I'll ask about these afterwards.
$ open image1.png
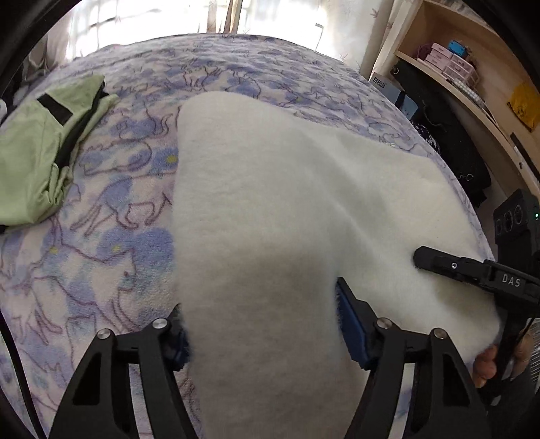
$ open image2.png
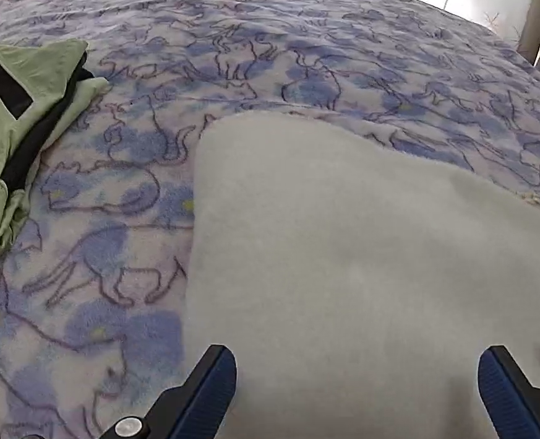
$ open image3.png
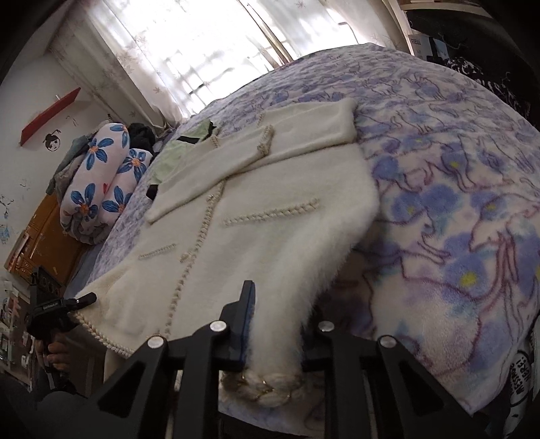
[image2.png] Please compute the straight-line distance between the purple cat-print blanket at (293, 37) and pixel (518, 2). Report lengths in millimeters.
845mm
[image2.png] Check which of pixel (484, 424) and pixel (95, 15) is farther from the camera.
pixel (95, 15)
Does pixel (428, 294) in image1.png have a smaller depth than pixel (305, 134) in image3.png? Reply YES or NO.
YES
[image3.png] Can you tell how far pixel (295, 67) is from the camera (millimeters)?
837mm
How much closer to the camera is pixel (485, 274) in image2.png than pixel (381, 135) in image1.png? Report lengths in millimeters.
198mm
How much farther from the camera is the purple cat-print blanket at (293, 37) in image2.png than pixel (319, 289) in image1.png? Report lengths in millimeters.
411mm
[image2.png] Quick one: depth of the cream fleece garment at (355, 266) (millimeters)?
160mm
